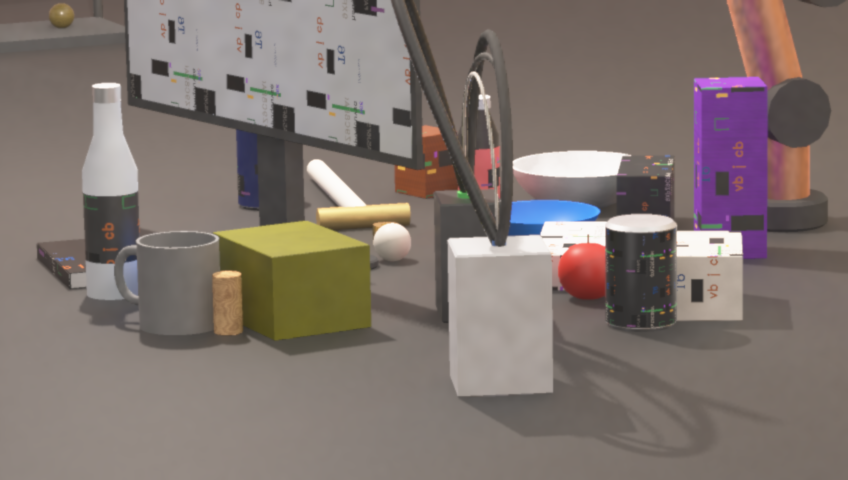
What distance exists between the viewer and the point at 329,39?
11.478ft

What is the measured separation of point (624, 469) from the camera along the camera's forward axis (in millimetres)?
2806

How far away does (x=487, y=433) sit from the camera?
9.610 feet

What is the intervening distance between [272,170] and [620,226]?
0.519 meters

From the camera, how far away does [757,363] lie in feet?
10.381

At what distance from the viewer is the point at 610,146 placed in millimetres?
4341

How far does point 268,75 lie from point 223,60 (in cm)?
9.0

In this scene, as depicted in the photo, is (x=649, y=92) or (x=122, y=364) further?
(x=649, y=92)

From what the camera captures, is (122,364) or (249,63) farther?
(249,63)

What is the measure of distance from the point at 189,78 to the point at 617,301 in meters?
0.687

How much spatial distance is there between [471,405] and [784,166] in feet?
2.865

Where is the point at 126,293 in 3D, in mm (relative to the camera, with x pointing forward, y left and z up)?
(3386, 314, -56)

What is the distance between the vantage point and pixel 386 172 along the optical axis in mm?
4186

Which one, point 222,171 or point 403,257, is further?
point 222,171

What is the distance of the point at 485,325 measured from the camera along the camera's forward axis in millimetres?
3042

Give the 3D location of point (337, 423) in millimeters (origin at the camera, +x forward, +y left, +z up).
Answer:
(2973, 80, -170)

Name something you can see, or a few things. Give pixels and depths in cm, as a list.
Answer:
- bottle (109, 198): 346.7 cm
- hammer (351, 204): 386.7 cm

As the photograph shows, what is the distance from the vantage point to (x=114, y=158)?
346.5cm
